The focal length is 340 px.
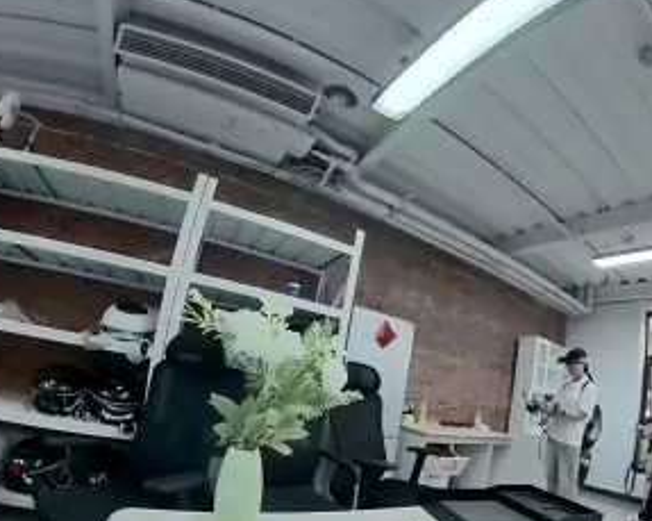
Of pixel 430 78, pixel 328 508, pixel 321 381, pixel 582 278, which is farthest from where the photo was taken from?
pixel 582 278

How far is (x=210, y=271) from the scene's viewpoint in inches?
96.01

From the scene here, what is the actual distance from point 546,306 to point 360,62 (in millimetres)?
3731

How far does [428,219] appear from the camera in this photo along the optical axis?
284.9 centimetres

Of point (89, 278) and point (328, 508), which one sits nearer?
point (328, 508)

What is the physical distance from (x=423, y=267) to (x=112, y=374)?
2.65 metres

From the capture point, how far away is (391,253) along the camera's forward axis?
311.2 centimetres

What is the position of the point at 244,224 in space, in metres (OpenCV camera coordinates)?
(-0.476, -0.218, 2.098)

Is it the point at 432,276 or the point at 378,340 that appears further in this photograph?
the point at 432,276

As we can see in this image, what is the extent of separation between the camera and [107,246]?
7.286 ft

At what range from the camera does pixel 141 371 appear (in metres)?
1.72

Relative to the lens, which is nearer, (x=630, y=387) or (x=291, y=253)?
(x=291, y=253)

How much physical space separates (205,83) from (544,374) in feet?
13.39

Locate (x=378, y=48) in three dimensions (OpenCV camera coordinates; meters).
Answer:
(0.250, -1.235, 1.953)

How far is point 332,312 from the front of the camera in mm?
2046

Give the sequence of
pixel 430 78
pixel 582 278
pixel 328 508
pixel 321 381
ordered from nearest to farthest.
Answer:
1. pixel 321 381
2. pixel 328 508
3. pixel 430 78
4. pixel 582 278

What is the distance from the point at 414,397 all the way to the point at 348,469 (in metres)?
1.74

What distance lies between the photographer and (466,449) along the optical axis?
2.44 m

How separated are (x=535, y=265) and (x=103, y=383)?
4.42 metres

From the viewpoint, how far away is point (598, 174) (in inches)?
85.06

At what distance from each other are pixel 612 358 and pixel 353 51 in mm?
4383

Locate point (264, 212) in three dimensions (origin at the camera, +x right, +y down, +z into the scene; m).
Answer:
(-0.463, -0.365, 2.726)

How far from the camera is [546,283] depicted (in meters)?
3.33
